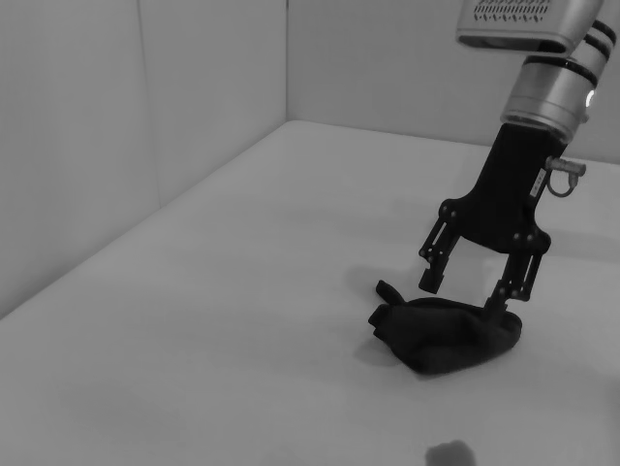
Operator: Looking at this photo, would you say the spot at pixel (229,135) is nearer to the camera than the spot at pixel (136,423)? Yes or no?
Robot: No
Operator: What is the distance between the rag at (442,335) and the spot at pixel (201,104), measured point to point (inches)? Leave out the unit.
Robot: 17.9
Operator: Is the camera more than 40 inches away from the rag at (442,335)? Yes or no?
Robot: No
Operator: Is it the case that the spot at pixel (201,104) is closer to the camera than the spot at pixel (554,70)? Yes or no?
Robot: No
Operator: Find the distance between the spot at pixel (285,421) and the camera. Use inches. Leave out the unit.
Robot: 17.0
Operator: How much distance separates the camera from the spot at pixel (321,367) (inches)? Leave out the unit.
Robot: 19.1
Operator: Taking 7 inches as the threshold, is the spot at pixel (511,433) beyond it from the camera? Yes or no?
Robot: Yes
